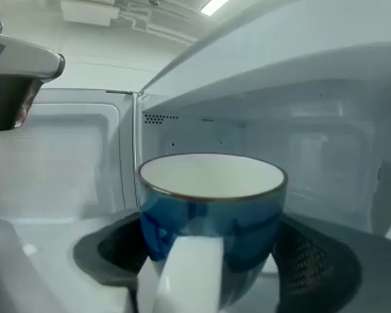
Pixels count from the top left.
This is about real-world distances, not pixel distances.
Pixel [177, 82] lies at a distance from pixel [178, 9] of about 3.5 m.
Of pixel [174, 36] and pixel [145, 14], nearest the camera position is pixel [145, 14].
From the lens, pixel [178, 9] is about 2.1 m away.
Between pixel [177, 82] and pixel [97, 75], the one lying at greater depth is pixel [97, 75].
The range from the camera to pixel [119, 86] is 2.6 m.
